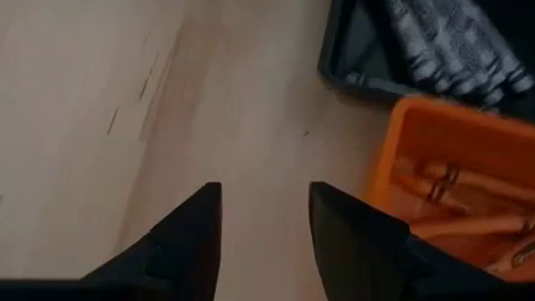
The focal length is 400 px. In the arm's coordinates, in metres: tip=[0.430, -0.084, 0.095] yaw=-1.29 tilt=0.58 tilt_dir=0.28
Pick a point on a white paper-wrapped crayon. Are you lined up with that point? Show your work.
White paper-wrapped crayon: pixel (424, 65)
Spot straight below the gripper: (257, 214)
Gap right in the picture ≈ 0.083 m
Gap up in the picture ≈ 0.073 m
Picture right, in the arm's axes = (cos(yaw), sin(yaw)) = (cos(-1.29), sin(-1.29)) = (0.277, -0.961)
Picture up, in the arm's axes = (-sin(yaw), cos(yaw)) = (0.961, 0.277)
Move = gap right * picture right + gap up * picture up = 0.083 * (0.277, -0.961) + 0.073 * (0.961, 0.277) = (0.093, -0.060) m
Target = tip + move = (0.430, -0.084) + (0.093, -0.060) = (0.523, -0.144) m
Distance to move = sqrt(0.093^2 + (-0.060)^2) = 0.111 m
Lined up (within 0.02 m)? 0.111 >= 0.02, so no
